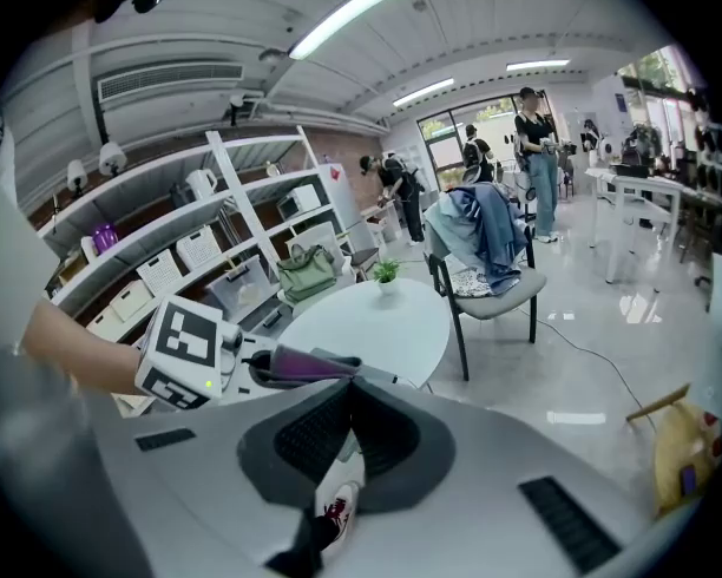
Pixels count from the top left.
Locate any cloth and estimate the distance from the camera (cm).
(312, 363), 19 cm
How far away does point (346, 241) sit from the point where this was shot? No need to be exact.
About 210 cm.
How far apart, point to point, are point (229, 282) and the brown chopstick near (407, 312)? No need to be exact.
Not visible.
